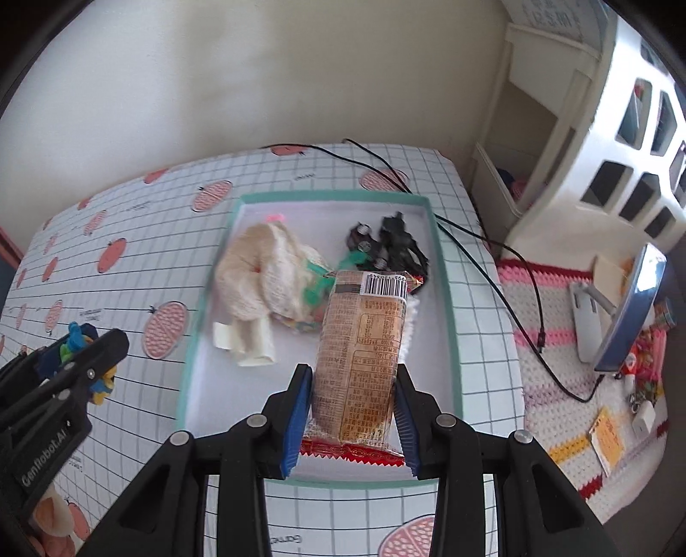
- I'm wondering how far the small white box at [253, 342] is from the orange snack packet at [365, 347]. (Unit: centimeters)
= 12.7
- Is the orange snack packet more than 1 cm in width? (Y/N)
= Y
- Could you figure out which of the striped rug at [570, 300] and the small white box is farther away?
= striped rug
